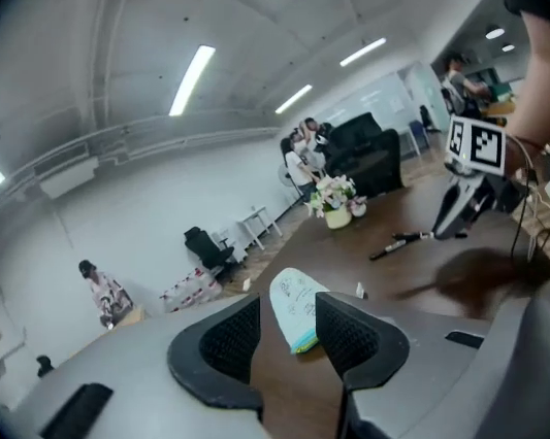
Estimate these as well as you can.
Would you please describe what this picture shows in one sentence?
A tilted wide-angle view from a gripper shows a brown table with a pale patterned item, a vase of flowers and another gripper near a dark pen-like object, with chairs and several people in the white-walled room behind.
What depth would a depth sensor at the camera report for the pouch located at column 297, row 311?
30 cm
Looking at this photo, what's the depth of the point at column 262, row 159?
502 cm
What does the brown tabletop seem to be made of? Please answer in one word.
Wood
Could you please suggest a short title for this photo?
Grippers at Work in an Office
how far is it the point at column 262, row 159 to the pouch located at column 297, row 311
523 cm
